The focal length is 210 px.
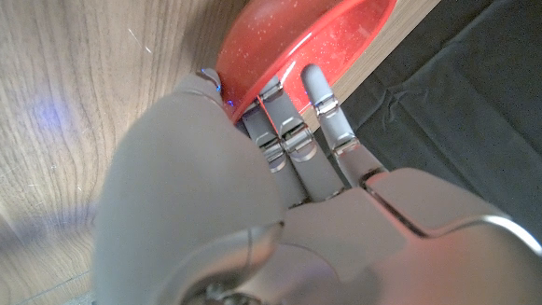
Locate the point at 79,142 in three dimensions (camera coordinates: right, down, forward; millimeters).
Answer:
(-186, -9, 202)

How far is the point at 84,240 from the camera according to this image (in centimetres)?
36.5

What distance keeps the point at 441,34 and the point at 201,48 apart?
46.2 cm

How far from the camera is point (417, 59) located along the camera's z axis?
0.438 meters

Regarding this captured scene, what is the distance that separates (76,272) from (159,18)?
0.576 meters

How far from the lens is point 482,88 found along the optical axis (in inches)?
14.90

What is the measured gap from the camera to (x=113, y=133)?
21.8cm

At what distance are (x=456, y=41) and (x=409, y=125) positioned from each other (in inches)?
6.26

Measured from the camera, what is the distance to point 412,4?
0.355m

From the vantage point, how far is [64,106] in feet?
0.557

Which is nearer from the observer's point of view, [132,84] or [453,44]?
[132,84]

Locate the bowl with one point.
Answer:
(304, 30)

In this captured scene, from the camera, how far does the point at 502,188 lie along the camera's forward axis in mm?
384

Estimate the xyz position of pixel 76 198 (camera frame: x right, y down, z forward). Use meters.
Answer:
(-0.249, 0.054, 0.266)

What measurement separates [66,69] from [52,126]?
5.7 cm

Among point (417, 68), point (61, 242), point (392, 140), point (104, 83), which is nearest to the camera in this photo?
point (104, 83)

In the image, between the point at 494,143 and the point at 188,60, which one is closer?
the point at 188,60

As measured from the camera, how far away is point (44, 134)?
17.8 cm
